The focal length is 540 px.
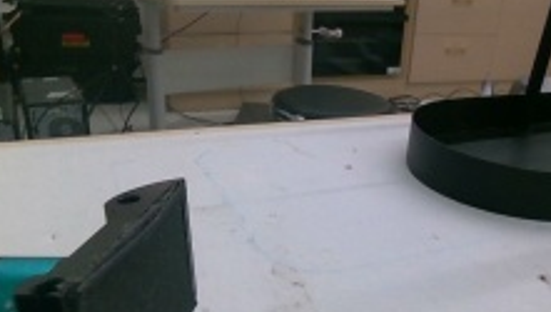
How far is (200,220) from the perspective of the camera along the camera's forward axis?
306 millimetres

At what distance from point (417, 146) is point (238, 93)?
1707 millimetres

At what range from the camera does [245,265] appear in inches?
10.22

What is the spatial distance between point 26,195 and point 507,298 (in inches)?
10.60

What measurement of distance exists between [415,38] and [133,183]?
2280mm

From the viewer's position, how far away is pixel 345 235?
11.47 inches

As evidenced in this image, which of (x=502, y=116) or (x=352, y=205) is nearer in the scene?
(x=352, y=205)

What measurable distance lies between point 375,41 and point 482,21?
0.569 meters

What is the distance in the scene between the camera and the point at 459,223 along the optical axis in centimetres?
30.8

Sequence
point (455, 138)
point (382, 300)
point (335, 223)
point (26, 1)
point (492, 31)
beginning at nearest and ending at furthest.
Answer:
point (382, 300) < point (335, 223) < point (455, 138) < point (26, 1) < point (492, 31)

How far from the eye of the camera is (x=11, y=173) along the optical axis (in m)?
0.365

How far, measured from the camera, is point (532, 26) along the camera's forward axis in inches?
104.30

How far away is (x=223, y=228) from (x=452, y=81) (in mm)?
2492

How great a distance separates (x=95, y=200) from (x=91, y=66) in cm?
222.1

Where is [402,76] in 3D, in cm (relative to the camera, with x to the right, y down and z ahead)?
(59.9, -37.3, 250.0)

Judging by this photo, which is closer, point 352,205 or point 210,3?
point 352,205

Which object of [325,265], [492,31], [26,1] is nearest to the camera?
[325,265]

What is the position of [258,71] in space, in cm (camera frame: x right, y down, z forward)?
(-5.6, -31.2, 205.5)

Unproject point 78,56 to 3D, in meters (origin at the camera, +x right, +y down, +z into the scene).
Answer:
(-0.801, -0.409, 2.399)

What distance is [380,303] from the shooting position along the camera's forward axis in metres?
0.230

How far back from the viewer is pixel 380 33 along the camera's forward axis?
2.428 metres

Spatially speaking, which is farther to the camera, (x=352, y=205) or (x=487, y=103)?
(x=487, y=103)

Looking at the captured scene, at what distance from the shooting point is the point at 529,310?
8.84 inches
